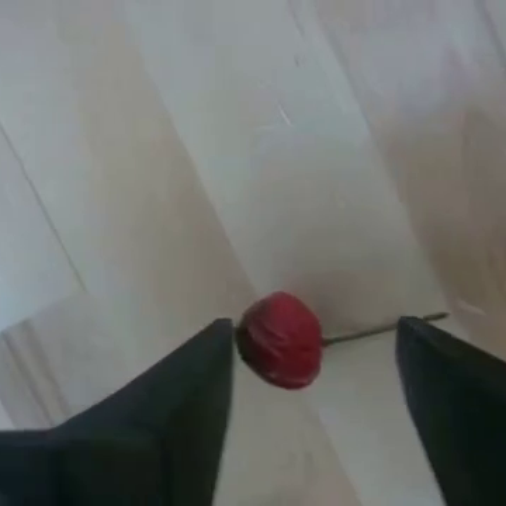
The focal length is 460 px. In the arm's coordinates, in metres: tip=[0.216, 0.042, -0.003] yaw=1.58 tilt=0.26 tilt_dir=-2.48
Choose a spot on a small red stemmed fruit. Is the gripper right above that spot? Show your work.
Small red stemmed fruit: at (280, 339)
Spot straight below the gripper: (316, 332)
Error right in the picture ≈ -0.008 m
Error up in the picture ≈ 0.000 m
Picture right, in the arm's axes = (cos(yaw), sin(yaw)) = (cos(1.58), sin(1.58)) = (-0.009, 1.000)
Picture up, in the arm's axes = (-sin(yaw), cos(yaw)) = (-1.000, -0.009)
Move = error right × picture right + error up × picture up = -0.008 × (-0.009, 1.000) + 0.000 × (-1.000, -0.009) = (0.000, -0.008) m
Goal = tip + move = (0.216, 0.042) + (0.000, -0.008) = (0.216, 0.034) m
Distance to move = √(0.000² + (-0.008)²) = 0.008 m
Lined up (within 0.02 m)? 0.008 < 0.02, so yes
